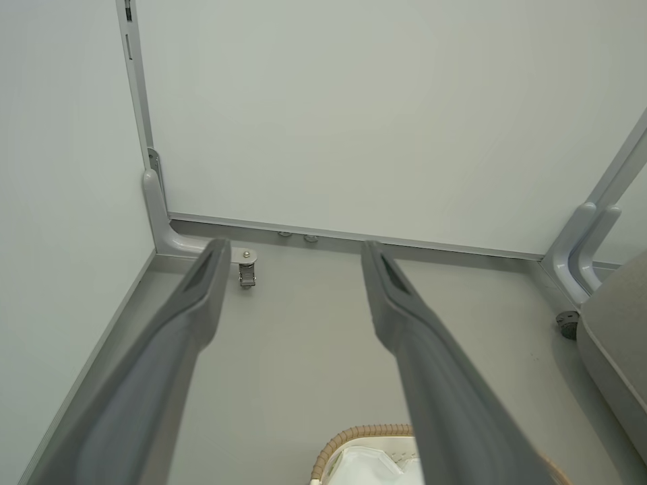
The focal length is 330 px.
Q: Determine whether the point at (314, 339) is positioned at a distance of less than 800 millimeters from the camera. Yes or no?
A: Yes
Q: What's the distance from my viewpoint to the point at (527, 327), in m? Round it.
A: ~0.77 meters
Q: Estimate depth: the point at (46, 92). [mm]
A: ~292 millimeters
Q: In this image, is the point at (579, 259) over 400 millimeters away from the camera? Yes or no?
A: Yes
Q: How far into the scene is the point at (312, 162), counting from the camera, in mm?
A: ~682 millimeters
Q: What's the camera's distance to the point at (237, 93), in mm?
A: ~586 millimeters
